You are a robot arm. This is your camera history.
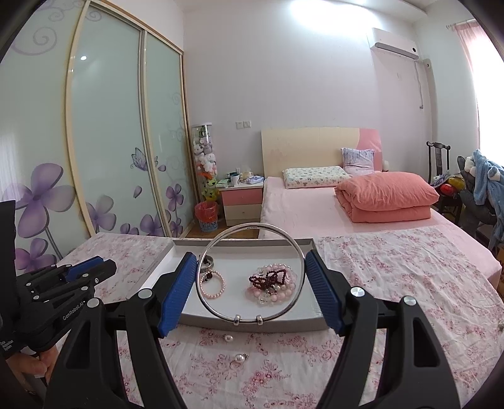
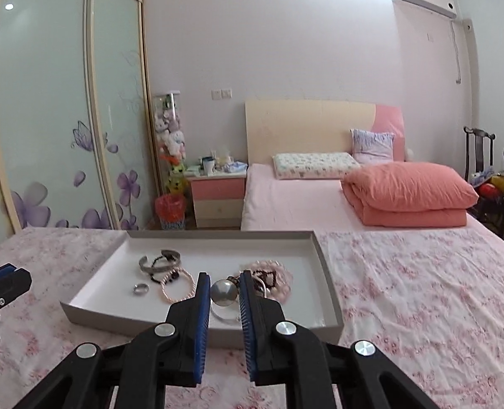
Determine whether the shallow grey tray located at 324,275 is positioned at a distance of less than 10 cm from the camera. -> nope
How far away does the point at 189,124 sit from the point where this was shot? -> 219.7 cm
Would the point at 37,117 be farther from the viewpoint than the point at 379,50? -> nope
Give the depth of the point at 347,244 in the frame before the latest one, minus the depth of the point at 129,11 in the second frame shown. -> -115.6 cm
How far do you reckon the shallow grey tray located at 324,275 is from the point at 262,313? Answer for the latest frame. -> 24.9 cm
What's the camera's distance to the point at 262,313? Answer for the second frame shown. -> 8.5 cm
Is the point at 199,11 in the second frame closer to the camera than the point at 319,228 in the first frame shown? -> nope
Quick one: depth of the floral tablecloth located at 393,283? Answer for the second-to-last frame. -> 25.9 cm
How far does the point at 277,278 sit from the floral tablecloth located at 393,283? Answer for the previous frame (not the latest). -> 22.0 cm
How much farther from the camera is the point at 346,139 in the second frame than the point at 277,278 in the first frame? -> 179.2 cm
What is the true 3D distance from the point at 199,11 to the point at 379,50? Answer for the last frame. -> 168.2 cm
